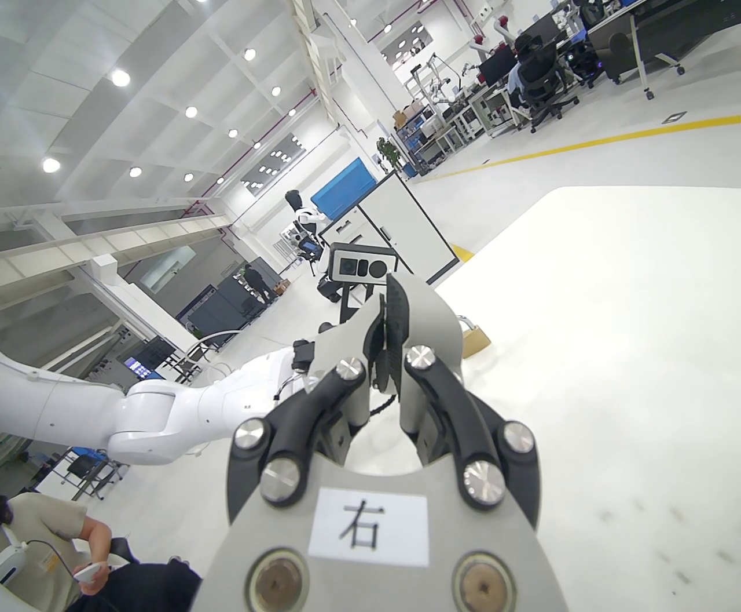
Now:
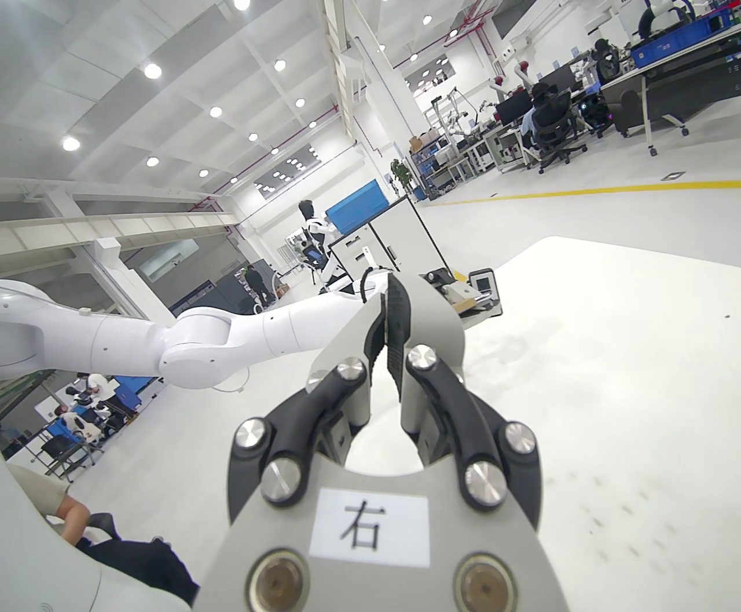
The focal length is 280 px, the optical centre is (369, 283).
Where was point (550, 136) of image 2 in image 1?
[539, 91]
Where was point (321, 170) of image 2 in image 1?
[307, 159]
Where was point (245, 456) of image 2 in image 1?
on the gripper
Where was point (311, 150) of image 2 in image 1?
[294, 139]
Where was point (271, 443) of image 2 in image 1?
on the gripper
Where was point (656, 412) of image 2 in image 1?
out of view
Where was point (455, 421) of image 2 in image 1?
on the gripper
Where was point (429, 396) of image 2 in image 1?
on the gripper
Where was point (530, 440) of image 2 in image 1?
on the gripper
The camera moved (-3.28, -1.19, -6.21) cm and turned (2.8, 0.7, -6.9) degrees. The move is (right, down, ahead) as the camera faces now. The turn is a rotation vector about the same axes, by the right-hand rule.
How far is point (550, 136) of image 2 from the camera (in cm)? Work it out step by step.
Match in image 1: (539, 91)
Lens distortion: small
With the camera's turn undone = (539, 91) rotated by (-2.8, -0.7, 6.9) degrees = (550, 132)
Parallax in y = 132 - 136 = -4 px, too small to triangulate
Estimated depth ≈ 323.4 cm
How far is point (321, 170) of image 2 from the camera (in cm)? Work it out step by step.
Match in image 1: (307, 159)
Lens distortion: small
With the camera's turn undone = (307, 159) rotated by (-2.8, -0.7, 6.9) degrees = (319, 168)
Parallax in x = 319 - 321 = -2 px, too small to triangulate
Estimated depth ≈ 557.6 cm
